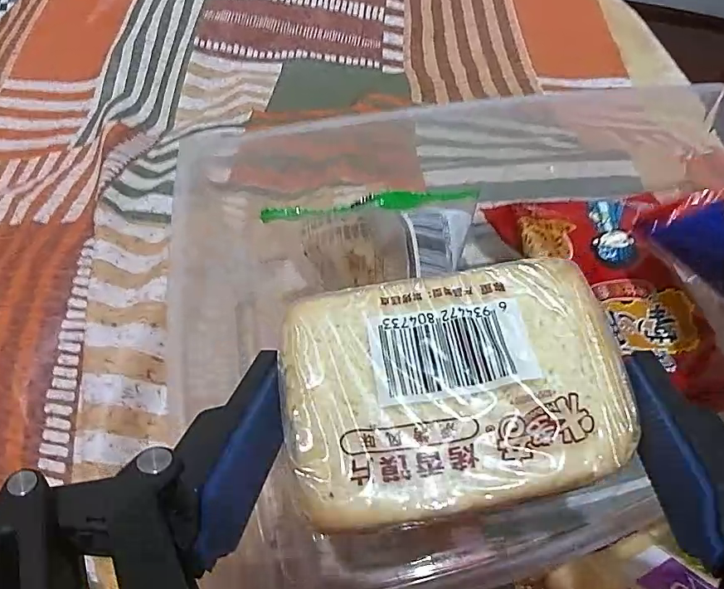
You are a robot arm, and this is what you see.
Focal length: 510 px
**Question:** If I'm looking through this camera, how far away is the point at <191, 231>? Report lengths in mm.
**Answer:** 159 mm.

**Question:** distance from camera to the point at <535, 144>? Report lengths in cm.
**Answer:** 19.9 cm.

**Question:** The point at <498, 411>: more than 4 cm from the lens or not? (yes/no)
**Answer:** Yes.

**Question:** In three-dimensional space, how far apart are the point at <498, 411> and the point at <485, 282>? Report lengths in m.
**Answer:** 0.029 m.

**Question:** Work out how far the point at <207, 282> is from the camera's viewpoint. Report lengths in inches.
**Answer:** 6.0 in.

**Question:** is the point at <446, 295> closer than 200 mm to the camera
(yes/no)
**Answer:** Yes.

